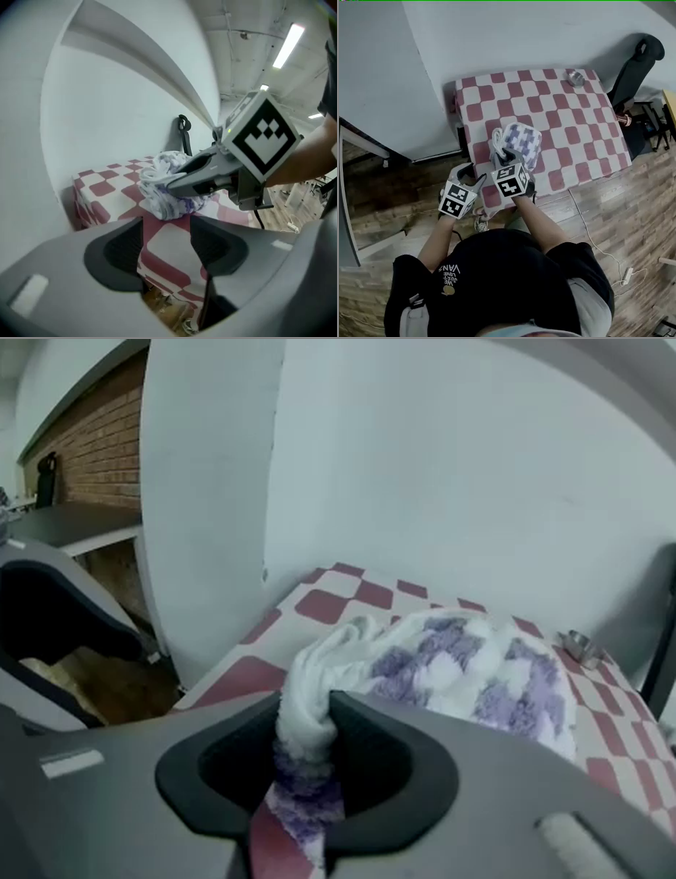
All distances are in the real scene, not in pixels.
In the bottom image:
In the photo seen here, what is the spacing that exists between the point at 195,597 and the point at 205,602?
0.038 meters

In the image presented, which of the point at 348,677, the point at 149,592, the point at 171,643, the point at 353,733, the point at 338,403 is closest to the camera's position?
the point at 353,733

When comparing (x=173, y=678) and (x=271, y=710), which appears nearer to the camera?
(x=271, y=710)

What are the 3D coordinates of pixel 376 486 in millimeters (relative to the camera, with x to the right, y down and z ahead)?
(87, -258, 421)

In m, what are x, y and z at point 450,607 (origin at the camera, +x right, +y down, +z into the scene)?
(0.217, 0.000, 0.409)

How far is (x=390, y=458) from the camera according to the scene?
388 mm

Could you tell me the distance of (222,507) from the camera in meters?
0.343

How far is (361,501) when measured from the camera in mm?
443

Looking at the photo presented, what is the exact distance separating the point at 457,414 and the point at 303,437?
31.2cm

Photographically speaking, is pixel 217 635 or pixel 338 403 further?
pixel 217 635

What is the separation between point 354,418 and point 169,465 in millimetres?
415

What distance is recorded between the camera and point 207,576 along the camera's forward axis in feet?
1.431

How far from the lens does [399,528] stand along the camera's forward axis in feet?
1.486

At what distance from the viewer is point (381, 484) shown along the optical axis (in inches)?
16.45

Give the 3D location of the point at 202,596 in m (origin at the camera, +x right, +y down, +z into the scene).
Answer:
(-0.332, -0.027, 0.474)

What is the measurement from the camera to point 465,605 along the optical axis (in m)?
0.432

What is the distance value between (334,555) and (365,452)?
0.791ft

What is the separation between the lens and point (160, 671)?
0.967 m

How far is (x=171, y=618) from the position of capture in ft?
1.870

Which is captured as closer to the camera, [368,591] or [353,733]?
[353,733]

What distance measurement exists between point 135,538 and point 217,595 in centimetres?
59.3

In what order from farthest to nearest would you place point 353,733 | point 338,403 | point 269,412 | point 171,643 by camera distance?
point 171,643 > point 338,403 > point 269,412 > point 353,733

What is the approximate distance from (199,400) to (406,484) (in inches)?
17.39
